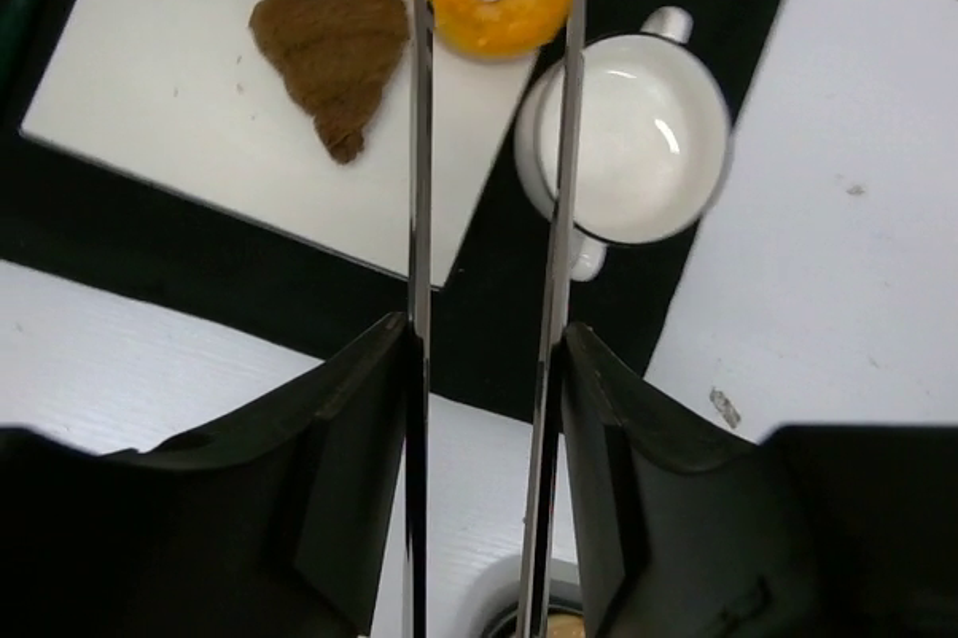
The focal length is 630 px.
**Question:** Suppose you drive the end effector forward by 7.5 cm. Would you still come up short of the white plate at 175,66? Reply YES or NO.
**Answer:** YES.

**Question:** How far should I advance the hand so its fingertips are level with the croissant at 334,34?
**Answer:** Approx. 17.3 cm.

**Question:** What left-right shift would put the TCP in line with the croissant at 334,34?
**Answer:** Left 7.4 cm.

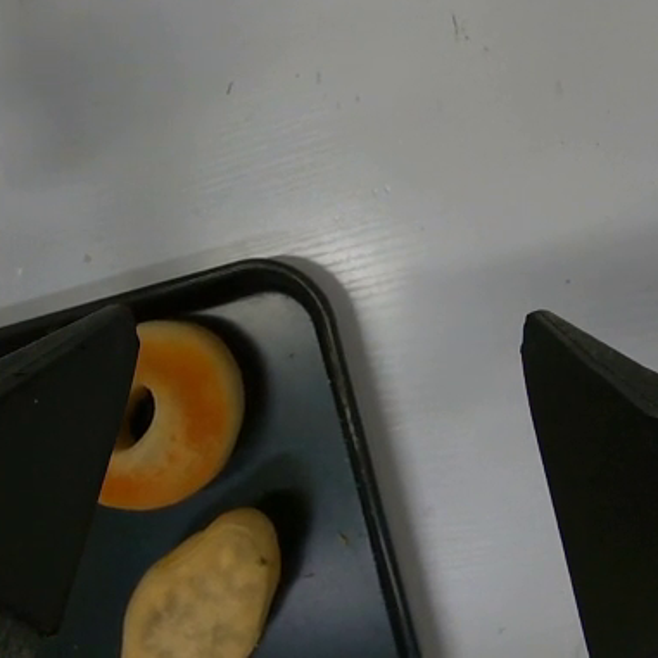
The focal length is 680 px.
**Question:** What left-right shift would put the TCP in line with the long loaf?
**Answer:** Left 6.1 cm.

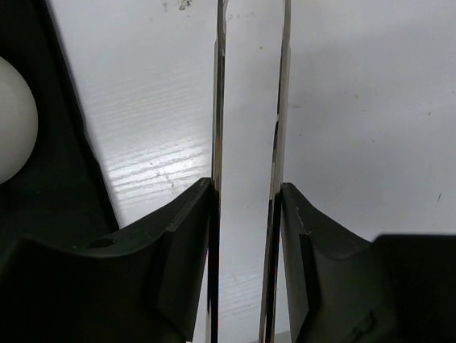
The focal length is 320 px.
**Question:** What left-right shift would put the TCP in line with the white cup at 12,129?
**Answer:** Left 15.5 cm.

